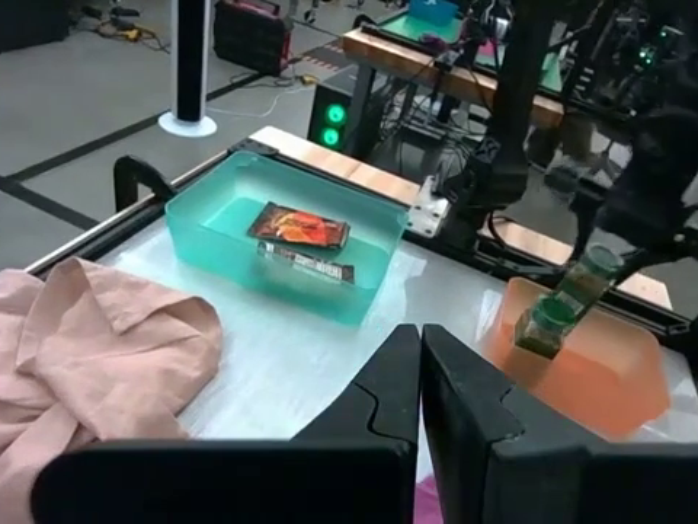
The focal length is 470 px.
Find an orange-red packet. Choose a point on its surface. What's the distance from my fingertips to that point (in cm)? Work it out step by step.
Where the fingertips would meet: pixel (423, 348), depth ≈ 11.0 cm
Orange-red packet: pixel (300, 226), depth ≈ 63.5 cm
Forward = object depth - fingertip depth = 63.5 - 11.0 = 52.5 cm
Right of the fingertips ≈ -11.7 cm
Down from the fingertips ≈ -7.2 cm
Straight-line distance = sqrt(forward^2 + right^2 + down^2) = sqrt(52.5^2 + (-11.7)^2 + (-7.2)^2) = 54.3 cm
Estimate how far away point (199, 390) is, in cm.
42.8
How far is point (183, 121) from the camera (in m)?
2.57
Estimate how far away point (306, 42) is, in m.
4.28
